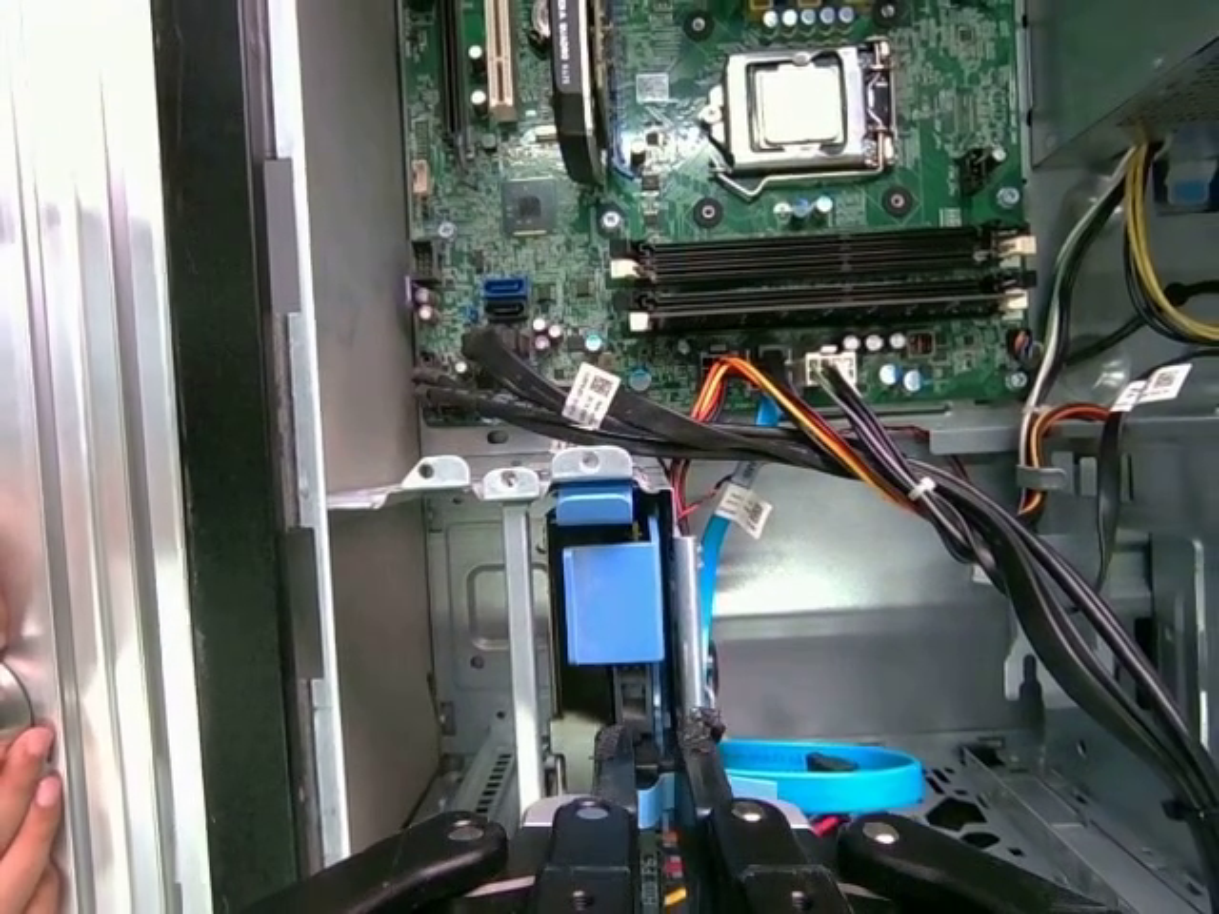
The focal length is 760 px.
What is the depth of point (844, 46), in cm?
29.3
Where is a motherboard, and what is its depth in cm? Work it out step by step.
Location: (658, 185)
Endpoints: (410, 204), (1021, 204)
Size in pixels = 1021 - 410 = 611 px
True size ≈ 24.2 cm
Distance = focal length · true size / size in pixels = 760 · 24.2 / 611 = 30.1 cm
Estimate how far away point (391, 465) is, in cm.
26.9
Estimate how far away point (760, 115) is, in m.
0.293
